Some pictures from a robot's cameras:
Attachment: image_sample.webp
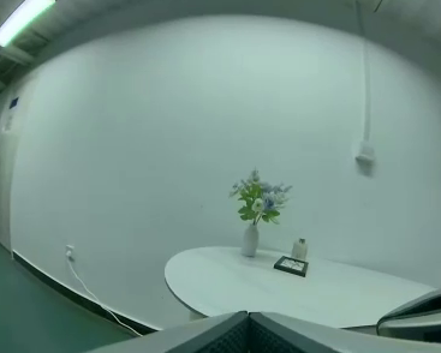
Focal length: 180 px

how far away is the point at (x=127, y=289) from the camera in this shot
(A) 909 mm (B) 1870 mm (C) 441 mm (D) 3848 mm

A

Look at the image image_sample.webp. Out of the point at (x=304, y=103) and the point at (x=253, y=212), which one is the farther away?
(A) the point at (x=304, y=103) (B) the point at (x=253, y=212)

A

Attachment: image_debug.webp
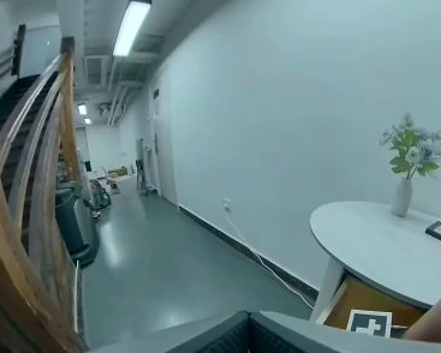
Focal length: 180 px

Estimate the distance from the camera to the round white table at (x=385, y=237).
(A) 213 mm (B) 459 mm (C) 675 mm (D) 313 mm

D

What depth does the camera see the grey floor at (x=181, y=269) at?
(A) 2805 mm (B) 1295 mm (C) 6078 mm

B

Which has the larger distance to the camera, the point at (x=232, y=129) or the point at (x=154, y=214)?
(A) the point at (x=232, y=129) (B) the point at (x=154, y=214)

B

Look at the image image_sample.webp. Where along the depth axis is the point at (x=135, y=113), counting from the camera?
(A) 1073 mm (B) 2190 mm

A

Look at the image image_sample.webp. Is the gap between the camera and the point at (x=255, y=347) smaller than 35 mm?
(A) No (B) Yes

A

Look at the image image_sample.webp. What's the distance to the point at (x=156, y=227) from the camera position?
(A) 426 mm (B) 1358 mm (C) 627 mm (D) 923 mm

D

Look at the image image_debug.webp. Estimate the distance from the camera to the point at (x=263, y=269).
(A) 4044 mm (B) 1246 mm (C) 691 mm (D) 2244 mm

B

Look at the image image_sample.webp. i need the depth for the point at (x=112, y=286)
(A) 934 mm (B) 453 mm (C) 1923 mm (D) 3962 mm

A

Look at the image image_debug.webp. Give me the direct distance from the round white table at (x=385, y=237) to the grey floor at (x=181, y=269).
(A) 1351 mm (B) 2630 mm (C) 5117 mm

A

